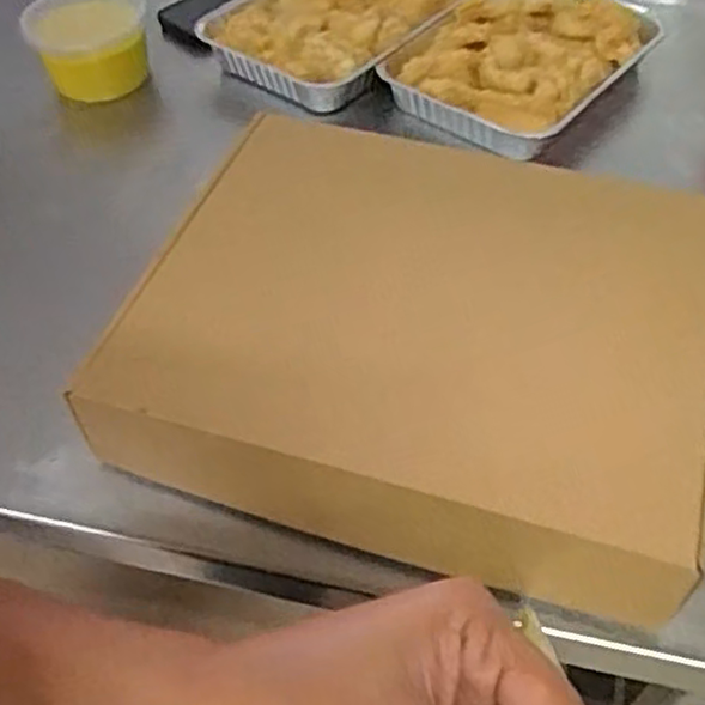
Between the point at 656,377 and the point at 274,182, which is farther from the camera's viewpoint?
the point at 274,182

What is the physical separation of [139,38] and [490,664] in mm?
717

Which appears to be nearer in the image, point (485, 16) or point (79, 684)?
point (79, 684)

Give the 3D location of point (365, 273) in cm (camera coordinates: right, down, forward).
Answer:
(0.8, -5.0, 52.6)

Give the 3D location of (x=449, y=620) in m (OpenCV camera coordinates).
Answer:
(0.026, 0.072, 0.220)

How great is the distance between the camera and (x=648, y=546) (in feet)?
1.33

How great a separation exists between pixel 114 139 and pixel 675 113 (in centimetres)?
54.1

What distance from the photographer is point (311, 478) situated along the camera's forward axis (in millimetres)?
454

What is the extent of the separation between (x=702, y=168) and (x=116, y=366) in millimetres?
543

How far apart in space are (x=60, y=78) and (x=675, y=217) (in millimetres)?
590

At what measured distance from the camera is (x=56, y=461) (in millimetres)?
544

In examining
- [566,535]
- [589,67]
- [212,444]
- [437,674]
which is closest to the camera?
[437,674]

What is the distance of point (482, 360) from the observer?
48.3 centimetres

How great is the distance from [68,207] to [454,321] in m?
0.43

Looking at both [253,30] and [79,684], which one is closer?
[79,684]

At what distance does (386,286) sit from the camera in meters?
0.52

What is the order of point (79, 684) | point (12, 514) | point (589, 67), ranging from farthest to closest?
point (589, 67)
point (12, 514)
point (79, 684)

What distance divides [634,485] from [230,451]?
218 mm

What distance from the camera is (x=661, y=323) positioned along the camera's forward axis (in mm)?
493

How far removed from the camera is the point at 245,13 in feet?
2.70

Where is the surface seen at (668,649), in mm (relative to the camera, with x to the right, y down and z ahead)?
(173, 163, 449)

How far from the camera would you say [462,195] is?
566 mm

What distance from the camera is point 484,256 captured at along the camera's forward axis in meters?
0.53
